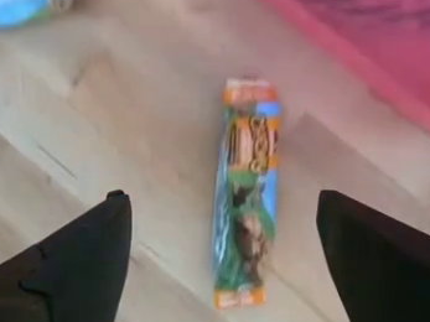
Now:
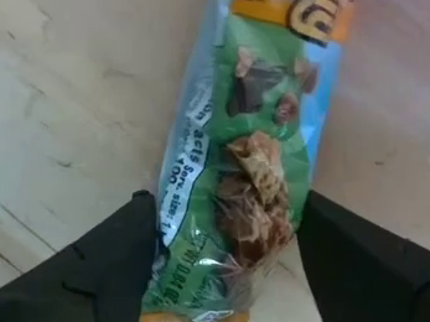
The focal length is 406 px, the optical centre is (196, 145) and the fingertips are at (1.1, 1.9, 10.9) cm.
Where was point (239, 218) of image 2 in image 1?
[247, 246]
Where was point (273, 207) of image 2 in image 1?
[260, 239]
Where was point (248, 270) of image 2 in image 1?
[254, 265]
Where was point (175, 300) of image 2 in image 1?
[227, 282]
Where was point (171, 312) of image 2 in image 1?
[227, 289]
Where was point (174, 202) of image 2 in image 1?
[220, 244]
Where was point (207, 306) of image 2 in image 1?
[241, 283]
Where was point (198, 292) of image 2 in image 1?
[236, 278]
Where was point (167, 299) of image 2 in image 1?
[224, 282]
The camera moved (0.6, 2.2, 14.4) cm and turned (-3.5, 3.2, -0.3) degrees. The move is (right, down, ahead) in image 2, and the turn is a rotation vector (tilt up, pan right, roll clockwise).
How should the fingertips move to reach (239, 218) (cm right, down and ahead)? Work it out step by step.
Same point in image 1: (247, 246)
Lens distortion: small
Corrected for the turn = (247, 246) rotated by (3.5, -3.2, 0.3) degrees = (223, 220)
Parallax in x = 223 - 239 = -16 px
Pixels from centre = 223 - 196 = 27 px
Depth = (focal length * move right - pixels from centre * move ahead) / parallax = (406 * 0.6 - 27 * 14.4) / (-16) = (243.6 - 388.8) / (-16) = -145.2 / (-16) = 9.1 cm
Right of the camera = (x - centre x) * depth / focal length = (239 - 196) * 9.1 / 406 = 1.0 cm
Down from the camera = (y - centre y) * depth / focal length = (218 - 145) * 9.1 / 406 = 1.6 cm
Offset = (right, down, depth) - fingertips = (1.0, 1.6, 9.1) - (1.1, 1.9, 10.9) = (-0.1, -0.3, -1.8) cm
Between the fingers? yes
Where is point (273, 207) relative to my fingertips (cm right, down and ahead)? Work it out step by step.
Same point in image 1: (260, 239)
Lens distortion: small
Corrected for the turn = (260, 239) rotated by (3.5, -3.2, 0.3) degrees = (236, 213)
Parallax in x = 236 - 273 = -37 px
Pixels from centre = 236 - 196 = 40 px
Depth = (focal length * move right - pixels from centre * move ahead) / parallax = (406 * 0.6 - 40 * 14.4) / (-37) = (243.6 - 576) / (-37) = -332.4 / (-37) = 9.0 cm
Right of the camera = (x - centre x) * depth / focal length = (273 - 196) * 9.0 / 406 = 1.7 cm
Down from the camera = (y - centre y) * depth / focal length = (207 - 145) * 9.0 / 406 = 1.4 cm
Offset = (right, down, depth) - fingertips = (1.7, 1.4, 9.0) - (1.1, 1.9, 10.9) = (0.6, -0.5, -1.9) cm
Between the fingers? maybe
